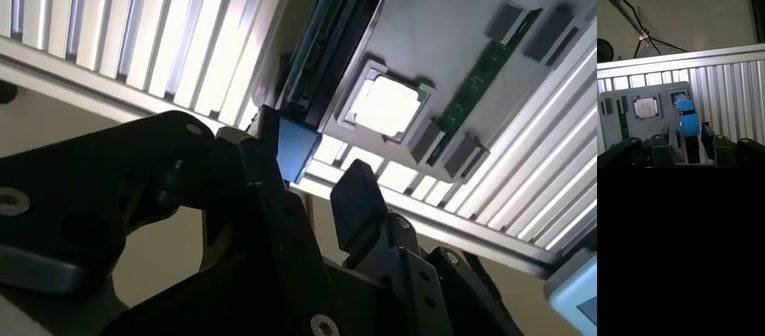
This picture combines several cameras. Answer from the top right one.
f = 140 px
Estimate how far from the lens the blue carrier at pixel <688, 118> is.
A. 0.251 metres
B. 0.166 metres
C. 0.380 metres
B. 0.166 metres
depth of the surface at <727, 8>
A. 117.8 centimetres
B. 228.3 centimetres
A. 117.8 centimetres
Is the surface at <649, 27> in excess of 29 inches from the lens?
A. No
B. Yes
B. Yes
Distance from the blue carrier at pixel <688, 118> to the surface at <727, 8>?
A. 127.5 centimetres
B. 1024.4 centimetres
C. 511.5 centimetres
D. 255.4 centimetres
A. 127.5 centimetres
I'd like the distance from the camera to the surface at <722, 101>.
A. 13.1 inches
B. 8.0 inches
A. 13.1 inches
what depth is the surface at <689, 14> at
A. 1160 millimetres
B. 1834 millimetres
A. 1160 millimetres
